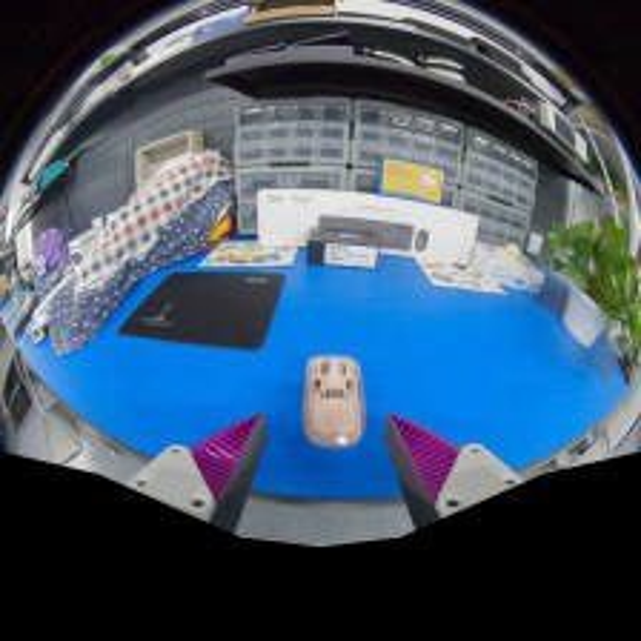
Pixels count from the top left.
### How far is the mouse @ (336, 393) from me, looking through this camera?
234 mm

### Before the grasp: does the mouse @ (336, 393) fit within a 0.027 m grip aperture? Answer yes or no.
No

